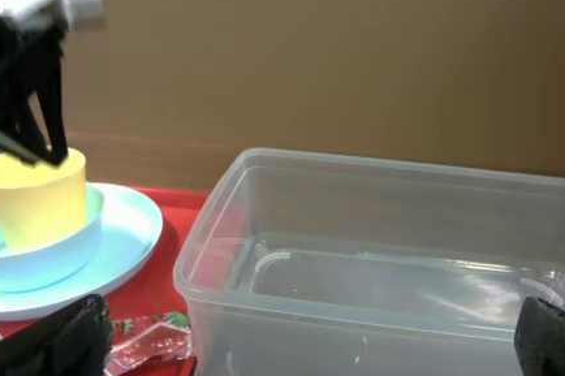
<question>State the distance between the gripper fingertips and the pale blue bowl at (7,271). I need it in centimeters. Use a full sentence.</question>
<answer>The distance separating the pale blue bowl at (7,271) from the fingertips is 30.5 centimeters.</answer>
<question>Nearer to the end effector: the red tray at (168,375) or the light blue plate at (130,216)? Use a full sentence.</question>
<answer>Checking the light blue plate at (130,216) against the red tray, the one nearer my gripper is the red tray.</answer>
<question>Tell me how far into the scene the small yellow cup sits, measured from the camera. I need it in centimeters. Use a full sentence.</question>
<answer>From the viewpoint of this photo, the small yellow cup is 31.6 centimeters away.</answer>
<question>Measure the sideways offset of the small yellow cup from the jaws. I need it in centimeters. Use a full sentence.</question>
<answer>To line the gripper up with the small yellow cup, it needs to move 21.1 centimeters left.</answer>
